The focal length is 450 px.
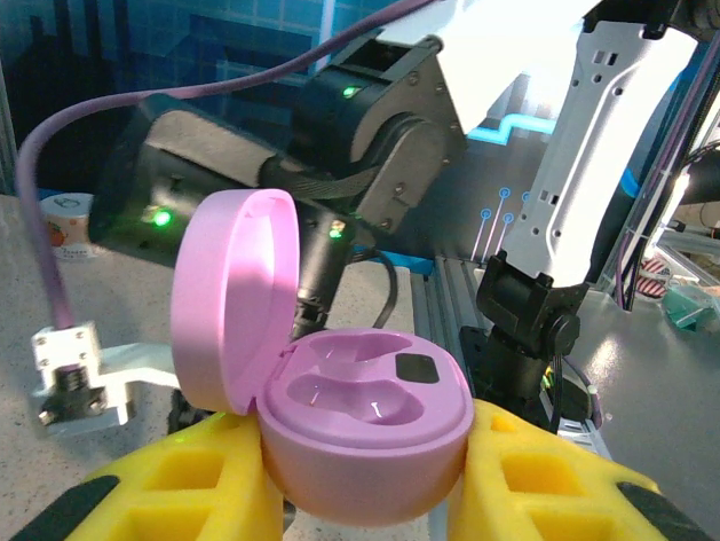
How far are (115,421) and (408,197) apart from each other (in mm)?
170

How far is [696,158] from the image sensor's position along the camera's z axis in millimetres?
628

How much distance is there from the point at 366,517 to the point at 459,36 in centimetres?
20.4

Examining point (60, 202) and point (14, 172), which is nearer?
point (60, 202)

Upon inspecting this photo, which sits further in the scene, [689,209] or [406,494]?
[689,209]

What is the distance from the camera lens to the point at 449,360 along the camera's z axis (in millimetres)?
95

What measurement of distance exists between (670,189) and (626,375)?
1.005ft

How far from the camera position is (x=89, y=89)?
2.193 feet

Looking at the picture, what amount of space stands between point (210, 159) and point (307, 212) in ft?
0.180

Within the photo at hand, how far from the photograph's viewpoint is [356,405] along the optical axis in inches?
3.16

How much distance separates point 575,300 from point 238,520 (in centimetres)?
38.8

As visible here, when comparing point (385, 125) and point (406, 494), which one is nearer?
point (406, 494)

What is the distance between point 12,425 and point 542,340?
431mm

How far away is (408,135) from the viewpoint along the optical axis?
19.3 cm

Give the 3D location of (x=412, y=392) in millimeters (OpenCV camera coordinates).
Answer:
(10, 22, 81)

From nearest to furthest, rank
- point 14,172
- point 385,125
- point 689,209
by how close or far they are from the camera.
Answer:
point 385,125 < point 14,172 < point 689,209

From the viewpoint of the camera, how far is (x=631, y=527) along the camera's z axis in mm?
60

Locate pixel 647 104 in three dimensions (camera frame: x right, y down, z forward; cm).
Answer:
(20.8, -12.0, 32.0)

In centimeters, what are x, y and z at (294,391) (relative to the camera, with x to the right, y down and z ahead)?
(-1.2, 2.2, 8.1)

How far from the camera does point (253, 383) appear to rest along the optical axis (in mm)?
84

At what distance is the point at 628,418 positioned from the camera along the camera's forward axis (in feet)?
1.538

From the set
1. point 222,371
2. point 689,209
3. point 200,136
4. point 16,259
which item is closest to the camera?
point 222,371

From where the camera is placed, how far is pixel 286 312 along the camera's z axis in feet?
0.354
